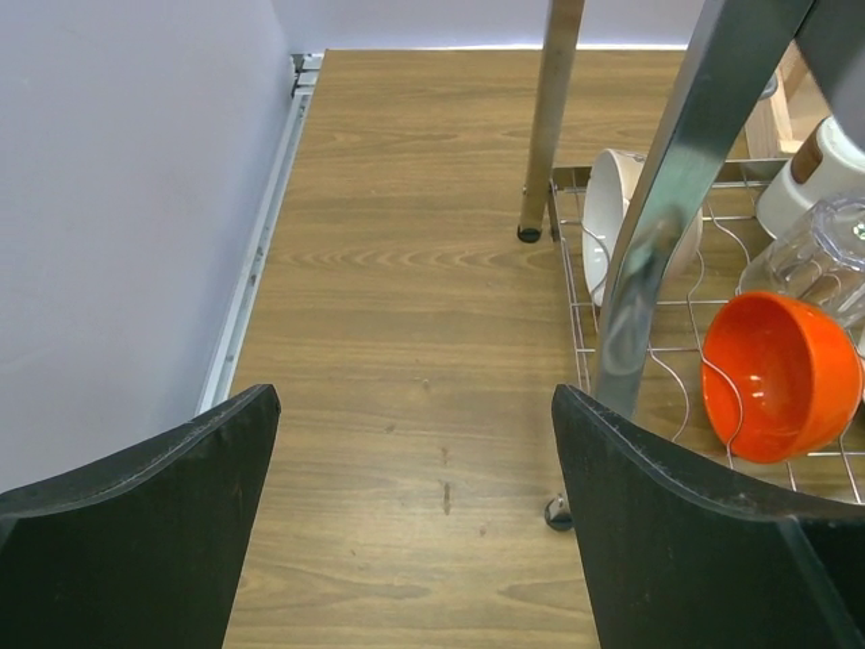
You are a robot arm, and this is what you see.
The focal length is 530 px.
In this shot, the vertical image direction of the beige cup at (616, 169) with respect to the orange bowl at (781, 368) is up.
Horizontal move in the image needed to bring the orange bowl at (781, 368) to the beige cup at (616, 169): left.
